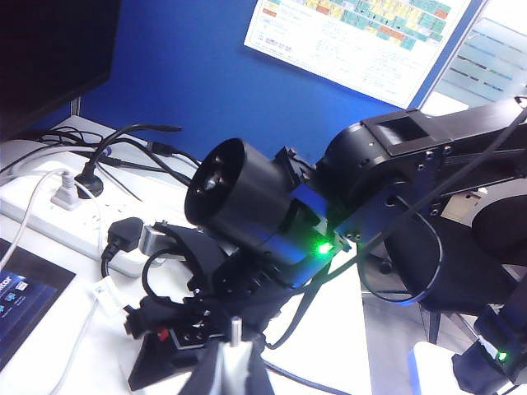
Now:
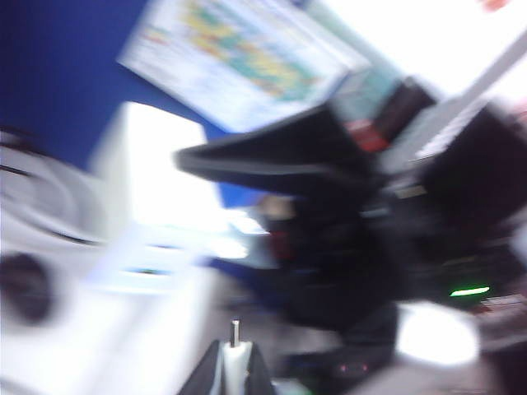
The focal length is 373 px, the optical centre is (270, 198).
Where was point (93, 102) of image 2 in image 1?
[218, 91]
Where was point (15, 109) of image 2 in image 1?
[150, 113]
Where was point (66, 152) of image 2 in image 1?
[197, 147]
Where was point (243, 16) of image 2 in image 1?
out of view
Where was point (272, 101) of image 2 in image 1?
[395, 47]
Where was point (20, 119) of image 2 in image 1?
[156, 122]
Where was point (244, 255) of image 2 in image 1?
out of view
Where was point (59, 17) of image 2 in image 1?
[182, 13]
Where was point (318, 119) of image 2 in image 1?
out of view
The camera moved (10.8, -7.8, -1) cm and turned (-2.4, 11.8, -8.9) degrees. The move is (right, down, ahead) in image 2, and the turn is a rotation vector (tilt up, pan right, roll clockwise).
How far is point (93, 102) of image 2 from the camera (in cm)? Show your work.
In image 1: (218, 91)
Lens distortion: small
Corrected for the turn = (218, 91) rotated by (2.4, -11.8, 8.9) degrees = (155, 55)
Shift in x = 155 - 93 = 62 px
Pixels from centre = 155 - 270 = -115 px
Depth = (focal length × move right - pixels from centre × move ahead) / shift = (373 × 10.8 - (-115) × (-1)) / 62 = (4028.4 - 115) / 62 = 3913.4 / 62 = 63.1 cm
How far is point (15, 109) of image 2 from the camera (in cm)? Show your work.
In image 1: (150, 113)
Lens distortion: small
Corrected for the turn = (150, 113) rotated by (2.4, -11.8, 8.9) degrees = (74, 62)
Shift in x = 74 - 15 = 59 px
Pixels from centre = 74 - 270 = -196 px
Depth = (focal length × move right - pixels from centre × move ahead) / shift = (373 × 10.8 - (-196) × (-1)) / 59 = (4028.4 - 196) / 59 = 3832.4 / 59 = 65.0 cm
